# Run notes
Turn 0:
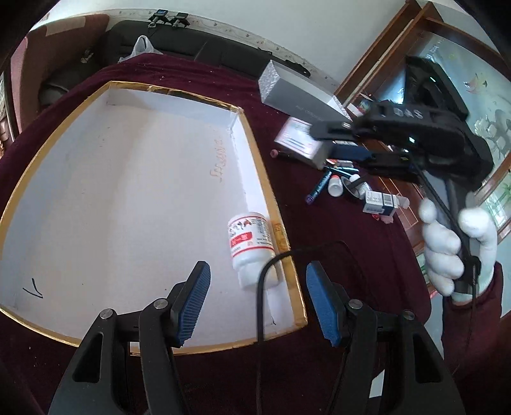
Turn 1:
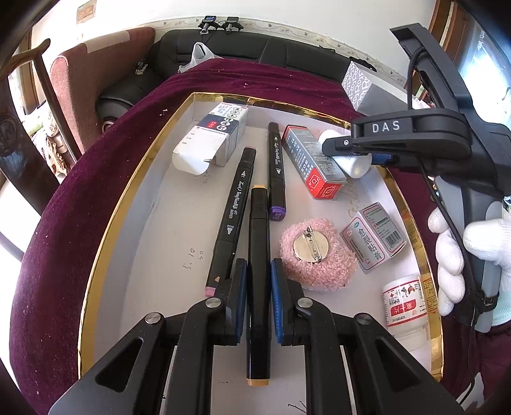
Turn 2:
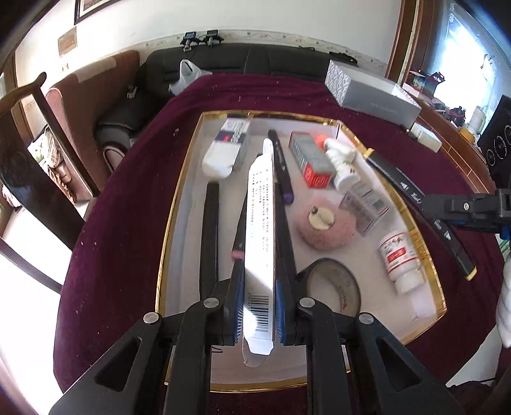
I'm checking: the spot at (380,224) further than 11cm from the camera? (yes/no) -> Yes.
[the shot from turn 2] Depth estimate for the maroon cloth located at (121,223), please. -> 17.0cm.
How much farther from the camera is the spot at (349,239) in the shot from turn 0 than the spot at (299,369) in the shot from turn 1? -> 19.1cm.
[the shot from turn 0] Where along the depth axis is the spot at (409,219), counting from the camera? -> 87.4cm.
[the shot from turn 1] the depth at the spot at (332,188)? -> 17.3cm.
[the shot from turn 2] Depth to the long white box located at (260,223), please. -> 11.7cm.
